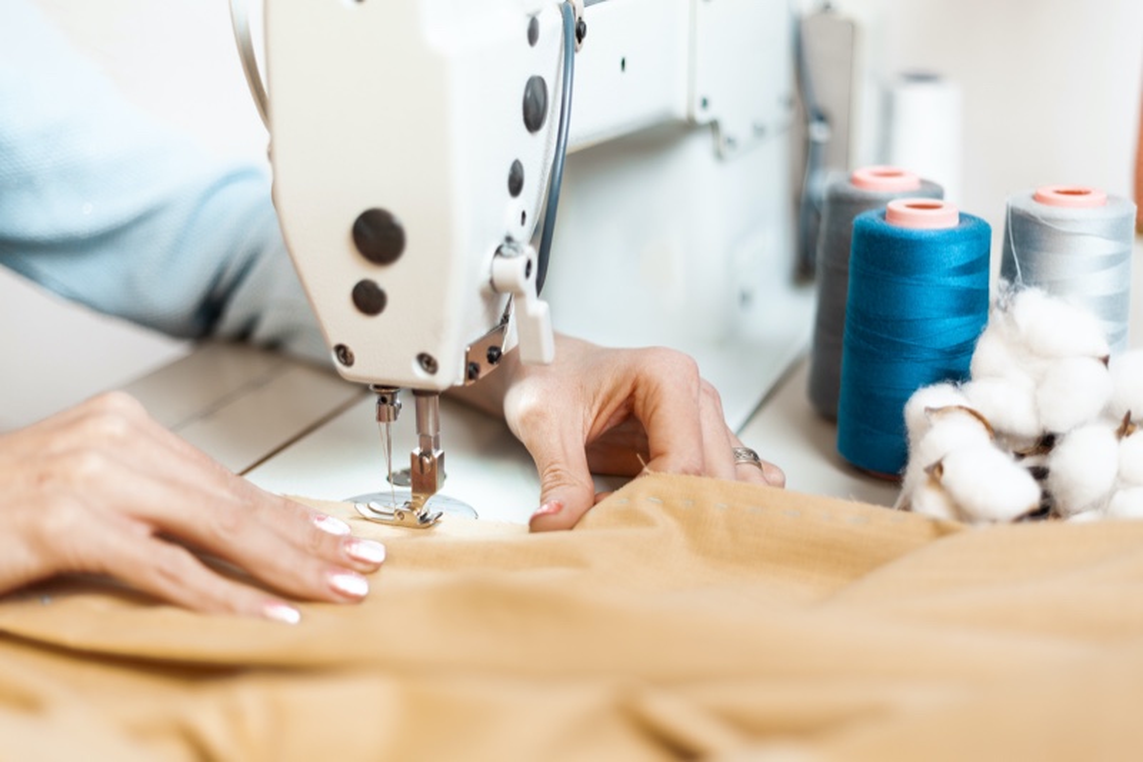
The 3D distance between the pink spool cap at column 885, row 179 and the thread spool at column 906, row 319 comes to 0.103 meters.
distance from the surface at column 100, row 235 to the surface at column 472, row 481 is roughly 0.269 meters
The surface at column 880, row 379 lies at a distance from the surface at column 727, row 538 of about 0.137 meters.
